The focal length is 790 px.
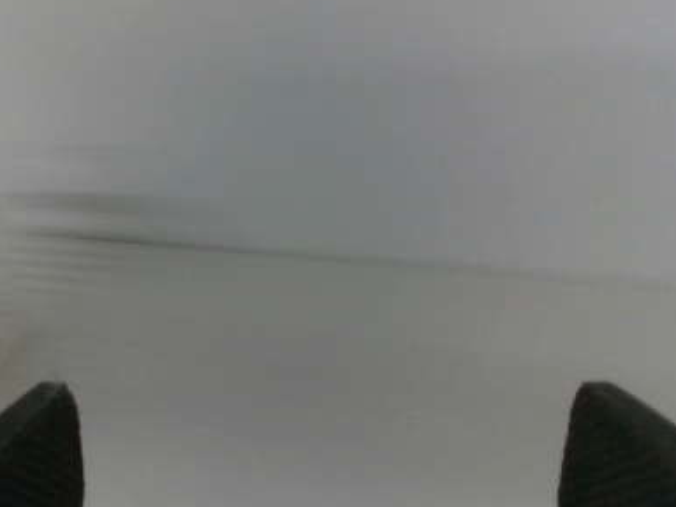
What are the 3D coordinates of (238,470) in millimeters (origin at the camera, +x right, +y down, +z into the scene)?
(-62, 135, 492)

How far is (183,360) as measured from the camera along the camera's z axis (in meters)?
0.586

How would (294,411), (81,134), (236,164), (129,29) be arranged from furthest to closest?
(81,134) → (236,164) → (129,29) → (294,411)

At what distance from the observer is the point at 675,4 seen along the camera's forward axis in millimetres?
425

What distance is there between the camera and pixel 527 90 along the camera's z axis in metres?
0.488

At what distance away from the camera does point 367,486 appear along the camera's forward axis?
466 millimetres

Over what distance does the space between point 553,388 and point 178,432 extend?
241mm

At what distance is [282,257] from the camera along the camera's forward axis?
66.5 centimetres

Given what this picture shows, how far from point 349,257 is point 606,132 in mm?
226

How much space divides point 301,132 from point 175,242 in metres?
0.198

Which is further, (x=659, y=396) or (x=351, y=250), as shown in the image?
(x=351, y=250)

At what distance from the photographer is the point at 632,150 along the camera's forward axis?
489 mm

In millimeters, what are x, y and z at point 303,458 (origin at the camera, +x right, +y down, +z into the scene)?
(-21, 126, 490)

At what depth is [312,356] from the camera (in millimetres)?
562

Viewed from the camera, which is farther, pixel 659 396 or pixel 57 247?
pixel 57 247

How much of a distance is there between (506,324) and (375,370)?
0.093 m

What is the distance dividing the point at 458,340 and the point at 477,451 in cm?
9.3

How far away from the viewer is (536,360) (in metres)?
0.517

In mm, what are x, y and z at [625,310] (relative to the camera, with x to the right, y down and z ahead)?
(185, 37, 537)

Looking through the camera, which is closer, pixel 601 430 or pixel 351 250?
pixel 601 430

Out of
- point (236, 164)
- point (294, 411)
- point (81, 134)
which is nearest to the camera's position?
point (294, 411)

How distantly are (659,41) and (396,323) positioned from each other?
24.5 cm

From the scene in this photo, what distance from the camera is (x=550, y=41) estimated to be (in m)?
0.462
